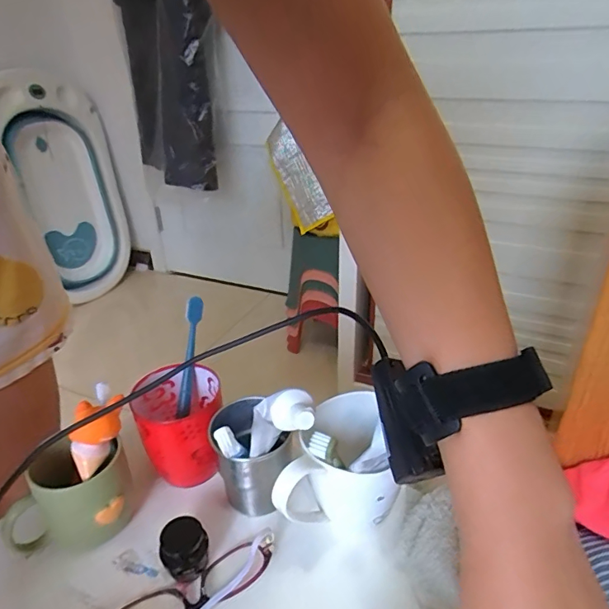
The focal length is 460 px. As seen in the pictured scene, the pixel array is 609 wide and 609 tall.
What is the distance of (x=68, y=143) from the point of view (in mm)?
1679

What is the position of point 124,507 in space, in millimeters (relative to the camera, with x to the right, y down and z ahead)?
(-156, 176, 398)

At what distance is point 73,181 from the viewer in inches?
67.40

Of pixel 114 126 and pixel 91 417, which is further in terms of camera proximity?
pixel 114 126

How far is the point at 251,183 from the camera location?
1681 mm

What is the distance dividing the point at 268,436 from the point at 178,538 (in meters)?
0.11

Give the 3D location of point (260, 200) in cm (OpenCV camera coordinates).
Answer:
(-16.2, -38.0, 169.0)

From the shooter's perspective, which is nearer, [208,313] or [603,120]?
[603,120]

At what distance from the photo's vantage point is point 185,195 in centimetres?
178.8

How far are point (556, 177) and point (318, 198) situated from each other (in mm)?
582

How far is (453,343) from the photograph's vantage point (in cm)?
22.0

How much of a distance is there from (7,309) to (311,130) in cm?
39.0

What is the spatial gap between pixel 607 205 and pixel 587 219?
49 millimetres

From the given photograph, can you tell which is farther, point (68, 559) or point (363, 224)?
point (68, 559)

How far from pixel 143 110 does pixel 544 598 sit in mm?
1747

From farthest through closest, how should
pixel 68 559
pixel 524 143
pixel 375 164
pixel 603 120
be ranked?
pixel 524 143
pixel 603 120
pixel 68 559
pixel 375 164

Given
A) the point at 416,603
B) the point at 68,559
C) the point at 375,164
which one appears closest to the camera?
the point at 375,164

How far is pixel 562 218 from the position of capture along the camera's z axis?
2.676ft

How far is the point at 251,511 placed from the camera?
1.410 feet

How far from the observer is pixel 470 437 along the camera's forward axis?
207 millimetres

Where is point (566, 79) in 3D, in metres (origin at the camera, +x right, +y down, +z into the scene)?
(0.435, -0.374, 0.765)

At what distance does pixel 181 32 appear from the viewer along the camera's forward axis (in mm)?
1334

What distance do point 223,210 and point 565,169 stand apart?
125.2cm
